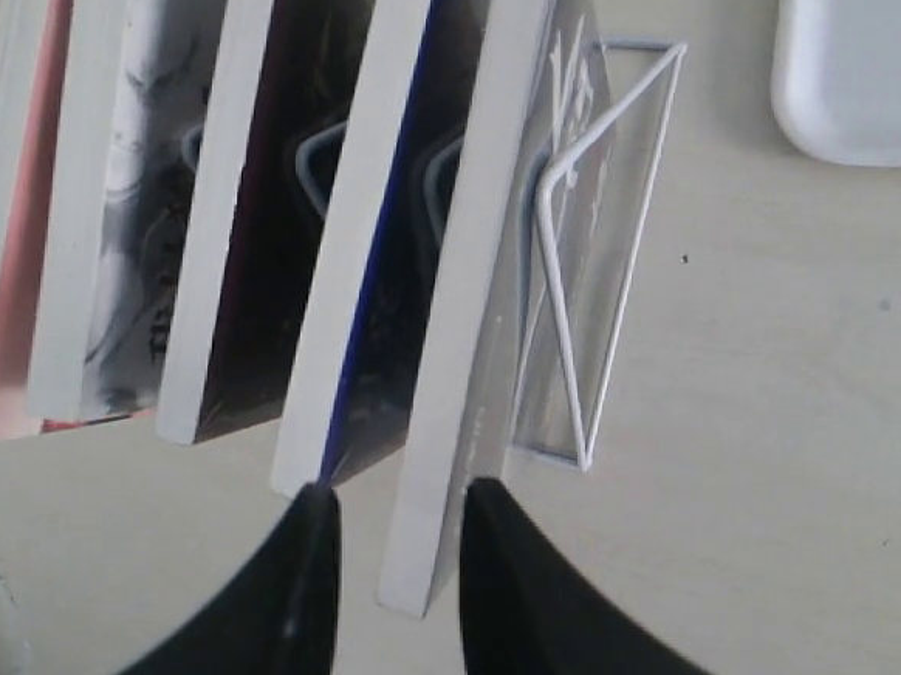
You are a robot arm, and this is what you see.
the blue book offset from the jaw tips along pointing direction ... 5.4 centimetres
the blue book left/right from fingers ... 1.1 centimetres to the left
